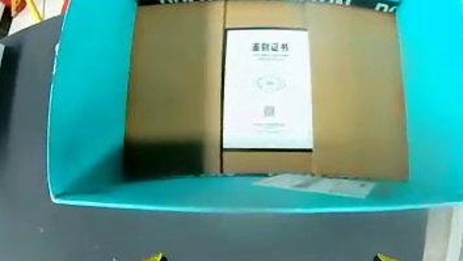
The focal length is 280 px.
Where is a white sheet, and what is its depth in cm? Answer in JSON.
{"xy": [265, 88], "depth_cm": 34.5}
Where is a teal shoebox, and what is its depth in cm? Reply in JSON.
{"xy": [88, 63], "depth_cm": 24.1}
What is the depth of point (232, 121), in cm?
34.5
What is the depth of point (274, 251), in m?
0.350
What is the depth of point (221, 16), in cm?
34.0
